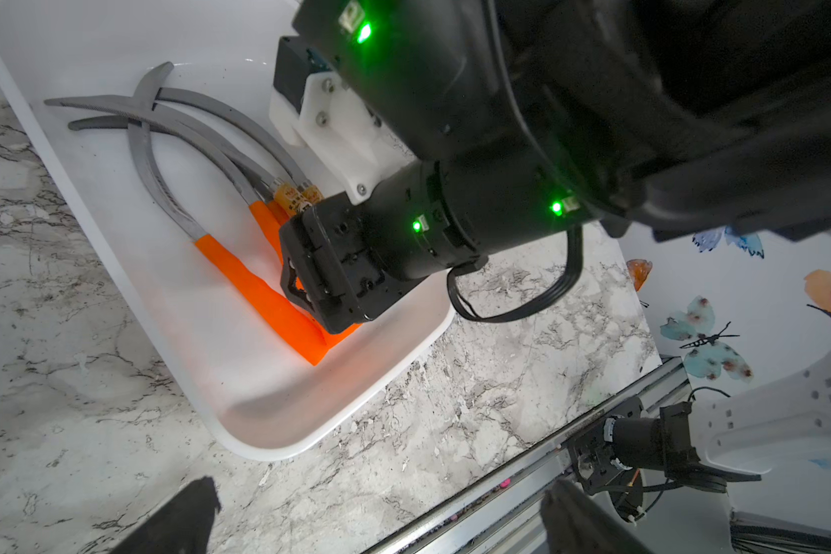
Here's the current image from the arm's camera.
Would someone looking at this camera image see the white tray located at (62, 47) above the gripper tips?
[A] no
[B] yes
[B]
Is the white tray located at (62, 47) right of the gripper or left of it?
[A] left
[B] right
[A]
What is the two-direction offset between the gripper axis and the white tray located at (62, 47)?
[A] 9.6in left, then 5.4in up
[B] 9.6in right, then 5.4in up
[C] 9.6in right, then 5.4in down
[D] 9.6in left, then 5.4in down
[A]
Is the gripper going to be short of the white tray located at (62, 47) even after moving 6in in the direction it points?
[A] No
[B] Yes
[B]
